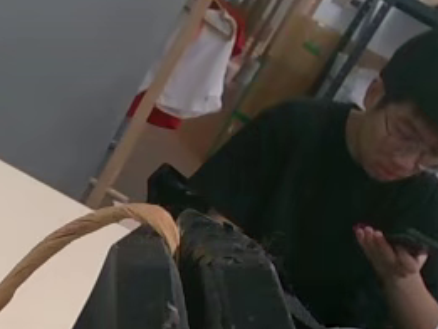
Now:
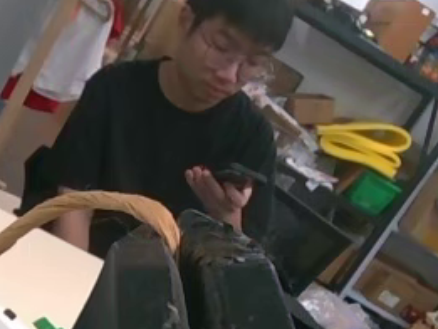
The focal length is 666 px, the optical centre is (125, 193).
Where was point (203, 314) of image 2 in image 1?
on the gripper
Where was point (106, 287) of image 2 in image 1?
on the gripper
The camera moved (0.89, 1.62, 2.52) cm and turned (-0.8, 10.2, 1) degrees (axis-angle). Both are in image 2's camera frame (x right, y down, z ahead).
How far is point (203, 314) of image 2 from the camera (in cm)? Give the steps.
Same point in image 1: it moves with the camera, so can't triangulate
Depth by eye ≈ 7.1 cm
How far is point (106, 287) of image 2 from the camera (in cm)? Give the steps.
Same point in image 1: it moves with the camera, so can't triangulate
Depth by eye ≈ 7.2 cm
